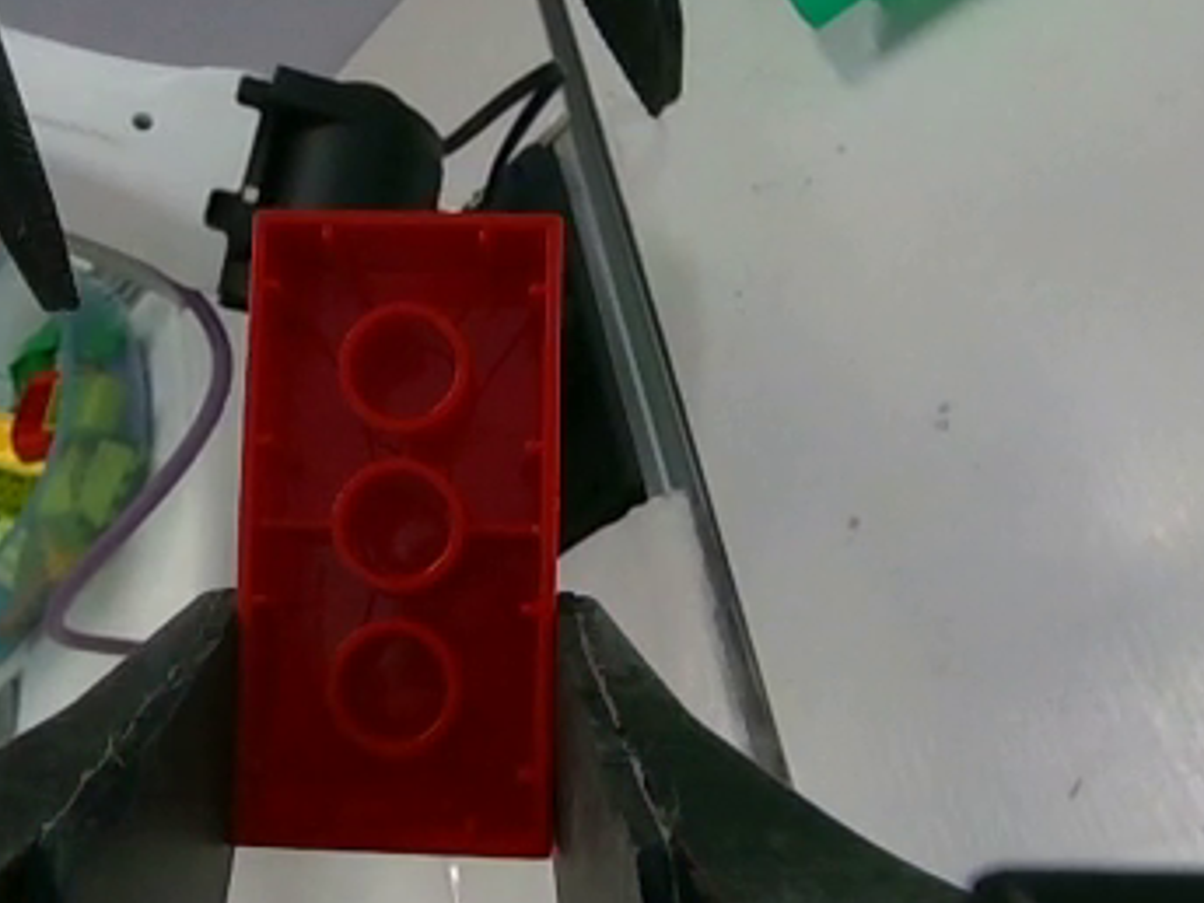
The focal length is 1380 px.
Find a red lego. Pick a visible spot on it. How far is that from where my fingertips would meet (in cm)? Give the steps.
Where the fingertips would meet: pixel (398, 619), depth: about 14.9 cm
Red lego: pixel (400, 456), depth: about 14.0 cm
Forward = object depth - fingertip depth = 14.0 - 14.9 = -0.9 cm
Right of the fingertips: about 0.1 cm
Down from the fingertips: about -1.8 cm
Total distance = sqrt(forward^2 + right^2 + down^2) = sqrt((-0.9)^2 + 0.1^2 + (-1.8)^2) = 2.0 cm
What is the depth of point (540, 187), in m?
0.595
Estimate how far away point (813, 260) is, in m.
0.463
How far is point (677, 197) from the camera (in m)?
0.532
